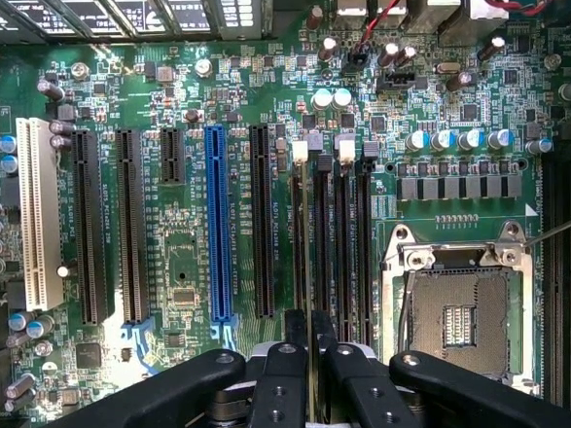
Q1. the depth at pixel [452, 282]?
A1. 19.0 cm

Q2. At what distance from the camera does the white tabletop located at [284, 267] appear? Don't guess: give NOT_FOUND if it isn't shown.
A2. NOT_FOUND

Q3. Give me the depth of pixel [382, 57].
A3. 18.2 cm

